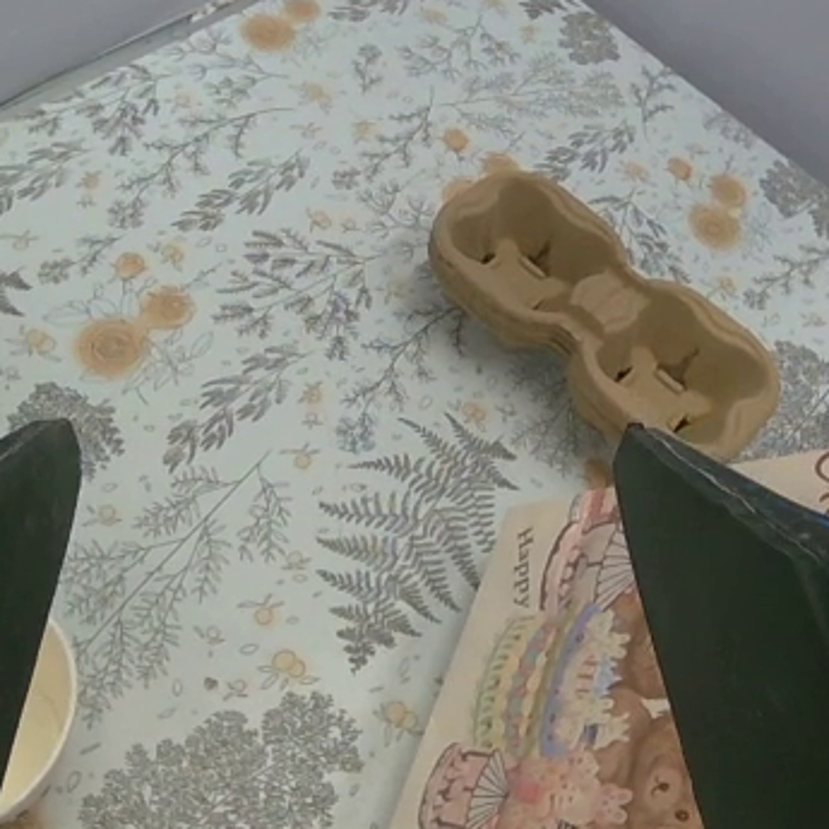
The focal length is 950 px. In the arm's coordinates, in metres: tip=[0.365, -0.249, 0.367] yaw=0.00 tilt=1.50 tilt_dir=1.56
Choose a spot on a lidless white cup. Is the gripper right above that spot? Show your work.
Lidless white cup: at (46, 722)
Where the gripper would land: (214, 805)
Gap right in the image ≈ -0.069 m
Gap up in the image ≈ 0.013 m
Image right, in the arm's axes = (cos(yaw), sin(yaw)) = (cos(0.00), sin(0.00)) = (1.000, 0.000)
Image up, in the arm's axes = (-sin(yaw), cos(yaw)) = (0.000, 1.000)
Move = gap right * image right + gap up * image up = -0.069 * (1.000, 0.000) + 0.013 * (0.000, 1.000) = (-0.069, 0.013) m
New position = tip + move = (0.365, -0.249) + (-0.069, 0.013) = (0.296, -0.236) m
Distance to move = sqrt((-0.069)^2 + 0.013^2) = 0.070 m
Lined up (within 0.02 m)? 0.070 >= 0.02, so no
